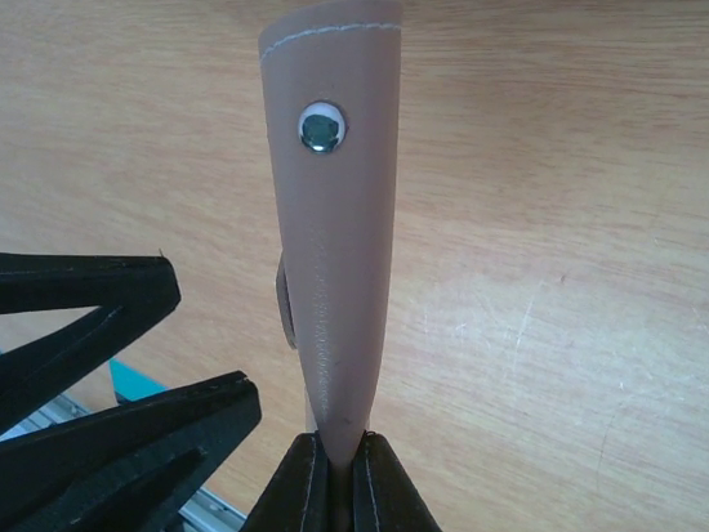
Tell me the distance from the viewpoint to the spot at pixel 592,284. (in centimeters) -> ~17.7 centimeters
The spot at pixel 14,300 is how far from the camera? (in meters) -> ~0.109 meters
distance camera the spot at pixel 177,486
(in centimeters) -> ~10.0 centimeters
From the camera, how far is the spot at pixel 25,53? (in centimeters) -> ~32.8 centimeters
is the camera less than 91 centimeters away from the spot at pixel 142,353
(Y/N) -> Y
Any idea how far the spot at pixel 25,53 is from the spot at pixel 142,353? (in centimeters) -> ~21.9 centimeters
